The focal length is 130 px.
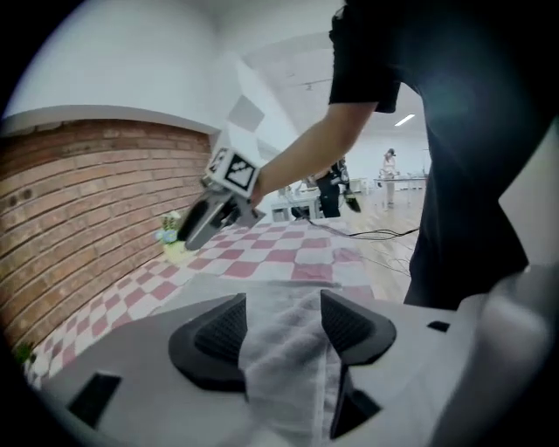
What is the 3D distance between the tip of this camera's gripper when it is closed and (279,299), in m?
0.128

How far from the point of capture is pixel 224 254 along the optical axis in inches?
16.31

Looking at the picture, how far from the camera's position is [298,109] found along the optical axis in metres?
2.898

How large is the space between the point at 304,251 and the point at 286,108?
13.065 feet

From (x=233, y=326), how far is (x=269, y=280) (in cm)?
18.4

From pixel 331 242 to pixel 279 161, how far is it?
0.264 meters

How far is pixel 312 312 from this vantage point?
175 mm

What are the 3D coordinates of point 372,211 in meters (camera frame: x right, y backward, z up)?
(2.158, -2.792, 0.350)

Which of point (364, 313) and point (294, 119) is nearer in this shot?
point (364, 313)

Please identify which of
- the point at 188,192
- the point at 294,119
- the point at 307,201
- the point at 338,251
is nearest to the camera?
the point at 338,251

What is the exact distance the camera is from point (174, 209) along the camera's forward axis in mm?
600

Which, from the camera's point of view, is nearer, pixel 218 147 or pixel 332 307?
pixel 332 307

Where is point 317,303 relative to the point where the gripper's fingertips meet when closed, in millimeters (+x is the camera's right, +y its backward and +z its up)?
(48, -81, -71)

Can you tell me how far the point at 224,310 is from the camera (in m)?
0.076

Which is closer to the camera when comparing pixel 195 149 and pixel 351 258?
pixel 351 258

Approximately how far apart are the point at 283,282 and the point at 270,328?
99 mm

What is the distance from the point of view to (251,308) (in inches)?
7.88

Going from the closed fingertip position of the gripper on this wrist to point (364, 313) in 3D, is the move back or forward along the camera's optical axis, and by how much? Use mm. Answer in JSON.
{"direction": "back", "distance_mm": 47}

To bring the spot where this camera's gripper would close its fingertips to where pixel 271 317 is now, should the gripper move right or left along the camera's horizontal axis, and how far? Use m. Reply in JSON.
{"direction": "left", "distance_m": 0.025}

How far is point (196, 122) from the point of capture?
57.7 centimetres

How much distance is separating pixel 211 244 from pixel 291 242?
13.59 inches

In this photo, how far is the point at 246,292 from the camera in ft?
0.779

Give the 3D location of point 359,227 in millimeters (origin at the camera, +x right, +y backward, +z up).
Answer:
(1363, -2141, -20)

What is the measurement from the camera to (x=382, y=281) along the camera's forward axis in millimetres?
981

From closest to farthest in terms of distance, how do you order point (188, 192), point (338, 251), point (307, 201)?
point (338, 251) < point (188, 192) < point (307, 201)

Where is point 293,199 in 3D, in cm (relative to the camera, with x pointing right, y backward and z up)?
(11.9, -144.5, 29.9)

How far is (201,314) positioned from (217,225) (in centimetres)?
17.1
